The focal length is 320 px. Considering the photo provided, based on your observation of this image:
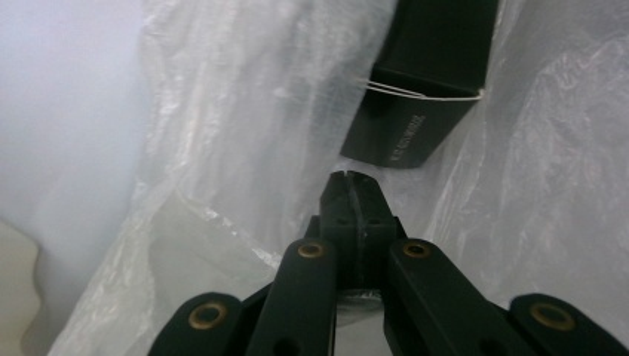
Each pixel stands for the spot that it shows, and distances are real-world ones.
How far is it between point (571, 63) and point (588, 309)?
104 mm

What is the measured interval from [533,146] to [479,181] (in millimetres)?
27

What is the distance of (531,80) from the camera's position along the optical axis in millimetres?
144

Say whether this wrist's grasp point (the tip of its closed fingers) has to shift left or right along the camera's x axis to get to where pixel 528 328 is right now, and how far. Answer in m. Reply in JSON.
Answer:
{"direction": "right", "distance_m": 0.025}

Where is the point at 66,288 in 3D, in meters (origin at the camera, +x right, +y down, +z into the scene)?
(-0.097, 0.043, 0.124)

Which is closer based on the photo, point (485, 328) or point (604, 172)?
point (485, 328)

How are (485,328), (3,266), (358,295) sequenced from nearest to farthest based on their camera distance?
(485,328), (358,295), (3,266)

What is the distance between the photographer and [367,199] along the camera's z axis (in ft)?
0.296

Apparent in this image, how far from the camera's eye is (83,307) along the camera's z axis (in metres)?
0.110

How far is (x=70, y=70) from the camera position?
14.9 centimetres

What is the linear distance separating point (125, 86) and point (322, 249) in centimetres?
12.8

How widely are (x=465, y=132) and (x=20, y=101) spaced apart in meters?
0.202

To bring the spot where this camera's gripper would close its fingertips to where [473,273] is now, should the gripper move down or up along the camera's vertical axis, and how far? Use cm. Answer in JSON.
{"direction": "down", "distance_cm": 3.0}

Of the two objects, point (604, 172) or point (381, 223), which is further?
point (604, 172)

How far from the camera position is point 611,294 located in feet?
0.378

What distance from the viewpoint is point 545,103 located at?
0.140 m

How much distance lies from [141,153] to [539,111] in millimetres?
171

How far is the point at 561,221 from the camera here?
0.405ft

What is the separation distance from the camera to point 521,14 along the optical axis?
0.490 ft

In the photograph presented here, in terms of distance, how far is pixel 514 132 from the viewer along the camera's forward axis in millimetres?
139

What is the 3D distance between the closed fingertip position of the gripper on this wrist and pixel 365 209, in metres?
0.029

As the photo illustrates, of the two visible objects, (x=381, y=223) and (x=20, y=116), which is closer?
(x=381, y=223)

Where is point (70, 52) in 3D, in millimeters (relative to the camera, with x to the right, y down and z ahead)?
(-116, -60, 152)

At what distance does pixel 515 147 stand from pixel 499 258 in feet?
0.157

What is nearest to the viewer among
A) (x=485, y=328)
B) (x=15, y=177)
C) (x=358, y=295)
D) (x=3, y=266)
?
(x=485, y=328)

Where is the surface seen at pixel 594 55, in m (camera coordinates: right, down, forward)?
(0.124, -0.055, 0.142)

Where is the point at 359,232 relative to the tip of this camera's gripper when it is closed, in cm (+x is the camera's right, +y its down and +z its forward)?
(0.1, 0.6, -3.4)
